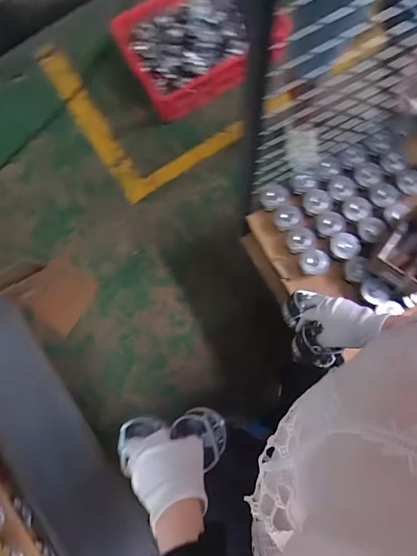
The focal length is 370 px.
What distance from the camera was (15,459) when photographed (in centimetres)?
83.3

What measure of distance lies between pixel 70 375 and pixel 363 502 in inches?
52.48

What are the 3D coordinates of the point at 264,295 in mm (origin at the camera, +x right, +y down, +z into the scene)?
(202, 66, 1322)

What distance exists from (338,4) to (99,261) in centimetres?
118.1

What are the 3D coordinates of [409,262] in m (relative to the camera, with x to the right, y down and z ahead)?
(0.535, -0.037, 0.993)

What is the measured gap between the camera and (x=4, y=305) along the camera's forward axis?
3.590 ft

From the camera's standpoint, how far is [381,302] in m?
0.991

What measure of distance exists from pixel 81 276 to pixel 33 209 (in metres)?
0.334

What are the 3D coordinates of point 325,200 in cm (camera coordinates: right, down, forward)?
(33.1, -21.4, 107.1)

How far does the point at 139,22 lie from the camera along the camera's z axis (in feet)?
4.728

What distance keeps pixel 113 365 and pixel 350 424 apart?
50.62 inches

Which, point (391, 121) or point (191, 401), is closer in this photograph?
point (391, 121)

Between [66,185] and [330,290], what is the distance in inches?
44.92

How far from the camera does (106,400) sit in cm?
137.1

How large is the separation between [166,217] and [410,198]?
0.868 meters

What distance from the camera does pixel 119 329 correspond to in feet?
4.713

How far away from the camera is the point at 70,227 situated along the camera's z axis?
146.1cm

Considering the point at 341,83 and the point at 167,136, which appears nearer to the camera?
the point at 341,83

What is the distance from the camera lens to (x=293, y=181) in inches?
43.45

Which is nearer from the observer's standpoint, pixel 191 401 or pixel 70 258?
pixel 191 401

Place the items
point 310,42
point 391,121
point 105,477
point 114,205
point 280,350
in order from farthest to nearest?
point 114,205
point 280,350
point 391,121
point 105,477
point 310,42

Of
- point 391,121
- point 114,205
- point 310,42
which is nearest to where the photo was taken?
point 310,42

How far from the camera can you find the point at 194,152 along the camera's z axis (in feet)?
5.123
